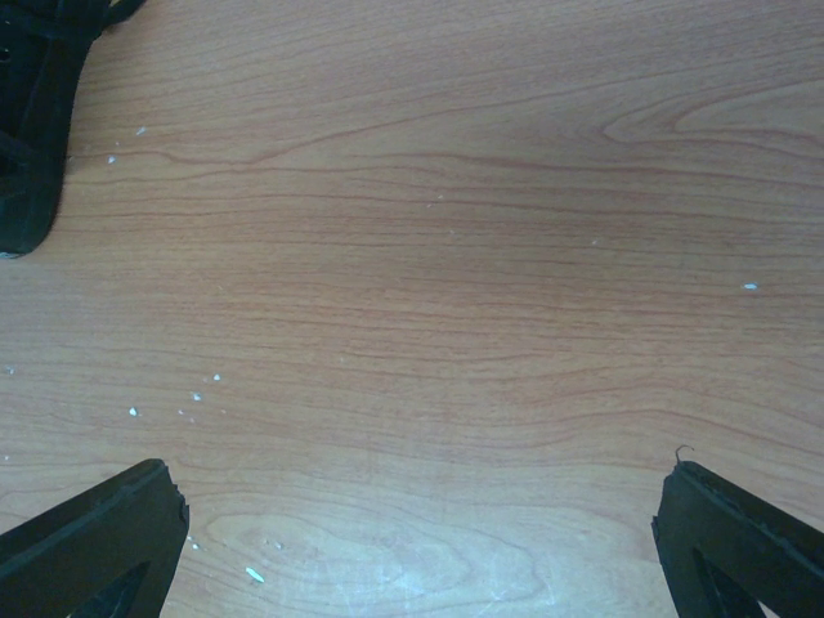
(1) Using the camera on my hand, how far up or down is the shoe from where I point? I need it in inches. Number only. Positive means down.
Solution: -3.4
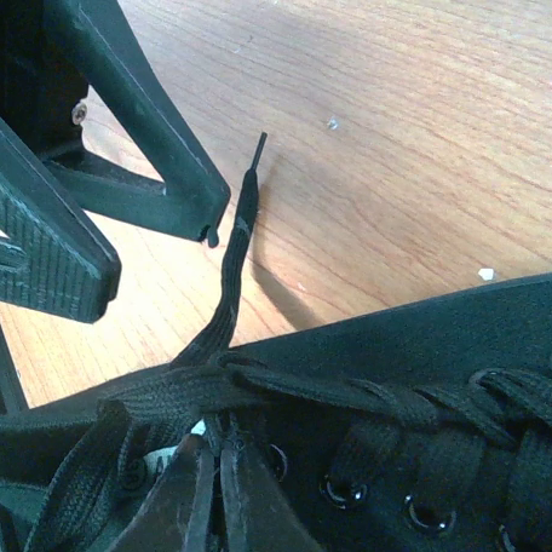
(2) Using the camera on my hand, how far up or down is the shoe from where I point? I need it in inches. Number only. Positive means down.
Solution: -0.3
